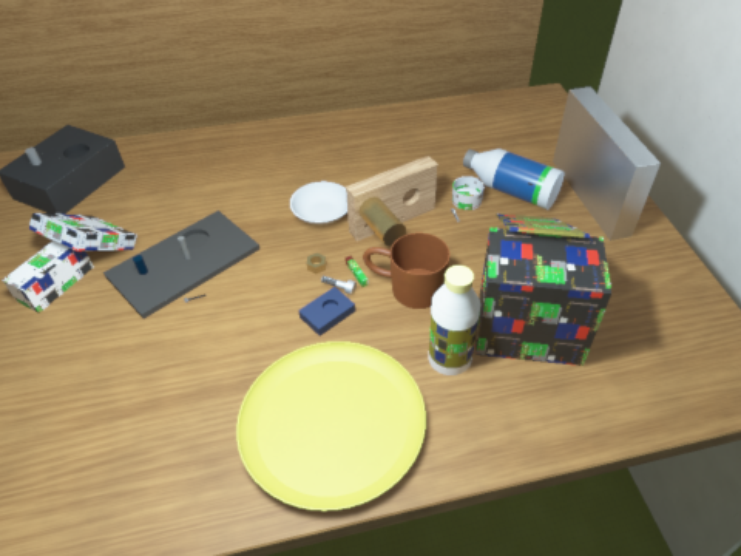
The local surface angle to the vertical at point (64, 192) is 0°.
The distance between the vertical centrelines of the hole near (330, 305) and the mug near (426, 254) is 12.6 cm.
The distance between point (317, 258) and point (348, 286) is 7.9 cm.
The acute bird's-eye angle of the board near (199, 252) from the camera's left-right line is 43°.
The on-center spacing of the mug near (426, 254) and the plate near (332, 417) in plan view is 23.5 cm.
